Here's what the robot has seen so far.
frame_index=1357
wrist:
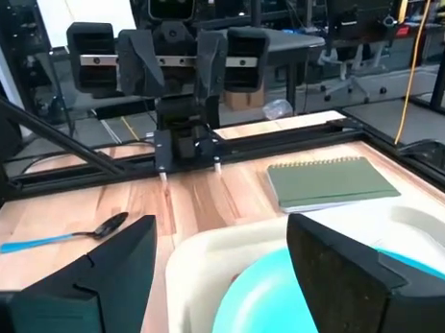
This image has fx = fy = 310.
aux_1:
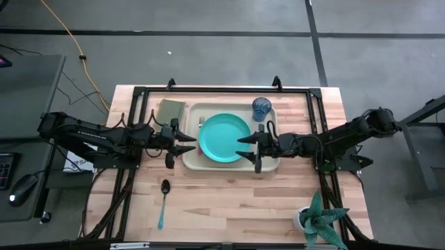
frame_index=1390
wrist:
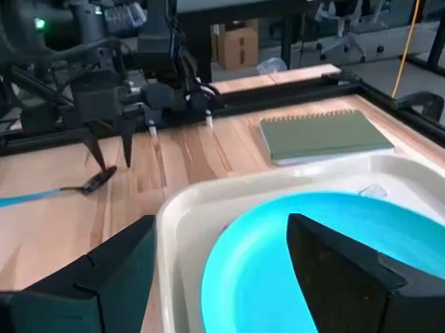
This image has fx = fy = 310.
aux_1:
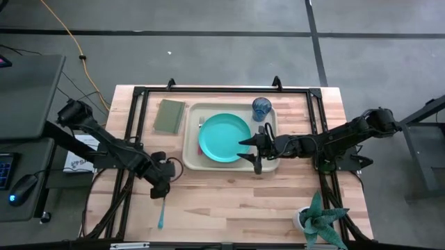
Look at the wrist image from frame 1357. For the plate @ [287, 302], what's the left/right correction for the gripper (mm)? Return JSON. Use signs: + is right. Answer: {"right_mm": 82}
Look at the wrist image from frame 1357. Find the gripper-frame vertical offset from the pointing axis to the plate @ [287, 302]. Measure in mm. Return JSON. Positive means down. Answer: {"down_mm": 181}
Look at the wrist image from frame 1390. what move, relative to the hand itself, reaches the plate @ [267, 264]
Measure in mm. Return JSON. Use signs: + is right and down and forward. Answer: {"right_mm": 60, "down_mm": 139, "forward_mm": 165}
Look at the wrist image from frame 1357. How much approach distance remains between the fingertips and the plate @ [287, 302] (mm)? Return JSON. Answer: {"answer_mm": 158}
